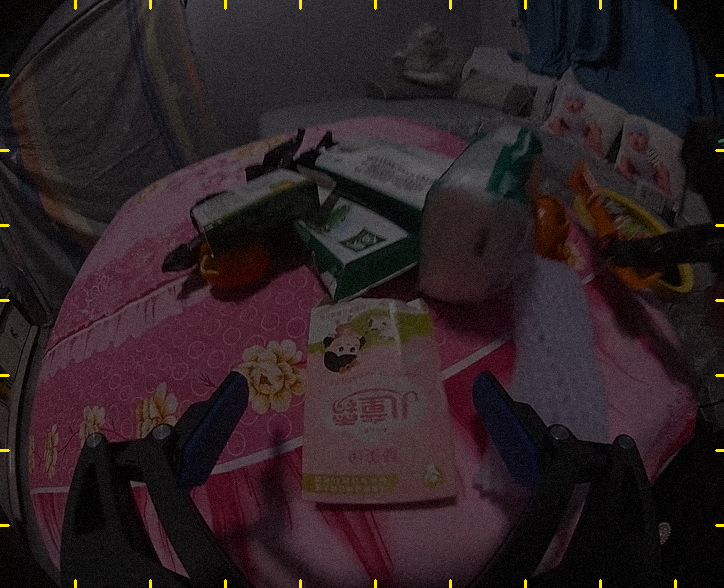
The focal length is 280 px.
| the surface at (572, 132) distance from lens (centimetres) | 87 |
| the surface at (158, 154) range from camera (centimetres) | 95 |
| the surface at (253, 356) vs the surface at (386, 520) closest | surface at (386, 520) |
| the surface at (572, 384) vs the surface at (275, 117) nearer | surface at (572, 384) |
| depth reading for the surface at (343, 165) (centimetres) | 24 |
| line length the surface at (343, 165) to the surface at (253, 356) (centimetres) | 18 |
